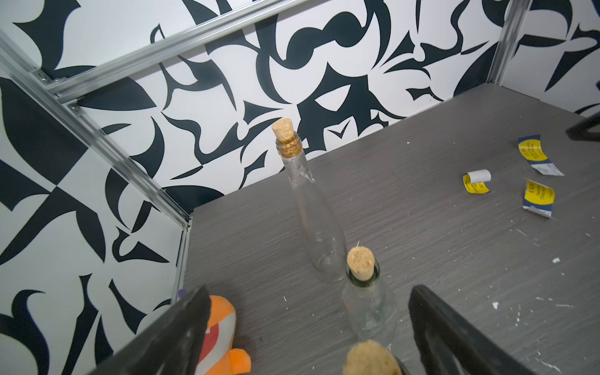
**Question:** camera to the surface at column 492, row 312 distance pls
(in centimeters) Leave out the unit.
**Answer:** 34

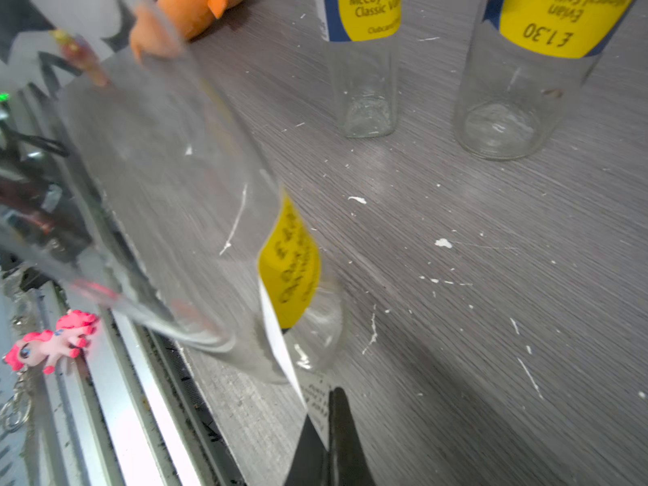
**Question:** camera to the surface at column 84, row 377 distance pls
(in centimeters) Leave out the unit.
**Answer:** 21

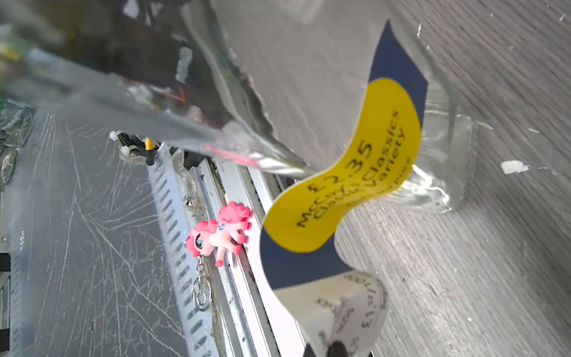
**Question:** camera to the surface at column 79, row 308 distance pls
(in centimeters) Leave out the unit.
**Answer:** 44

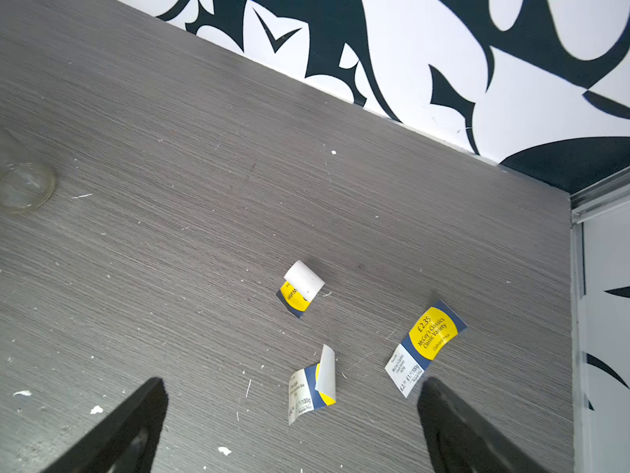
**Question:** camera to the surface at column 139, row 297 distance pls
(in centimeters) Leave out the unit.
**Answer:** 30

